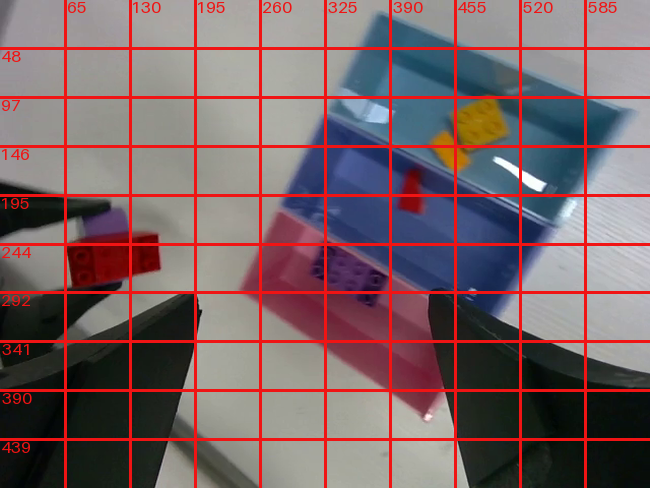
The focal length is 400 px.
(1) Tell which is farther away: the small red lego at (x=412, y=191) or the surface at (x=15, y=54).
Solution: surface at (x=15, y=54)
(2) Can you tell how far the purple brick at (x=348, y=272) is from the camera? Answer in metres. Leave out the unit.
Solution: 0.331
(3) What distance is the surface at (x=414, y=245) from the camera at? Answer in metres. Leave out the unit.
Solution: 0.328
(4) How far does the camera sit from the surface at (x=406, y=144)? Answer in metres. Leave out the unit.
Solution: 0.327
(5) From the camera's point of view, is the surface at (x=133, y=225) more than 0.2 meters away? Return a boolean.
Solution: true
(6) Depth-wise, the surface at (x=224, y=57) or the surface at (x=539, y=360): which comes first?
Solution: surface at (x=539, y=360)
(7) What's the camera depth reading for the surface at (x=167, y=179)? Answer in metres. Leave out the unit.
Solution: 0.417
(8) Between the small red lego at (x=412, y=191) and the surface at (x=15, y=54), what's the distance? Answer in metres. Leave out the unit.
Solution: 0.518
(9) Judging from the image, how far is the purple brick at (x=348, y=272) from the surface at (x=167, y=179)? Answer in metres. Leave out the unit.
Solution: 0.224
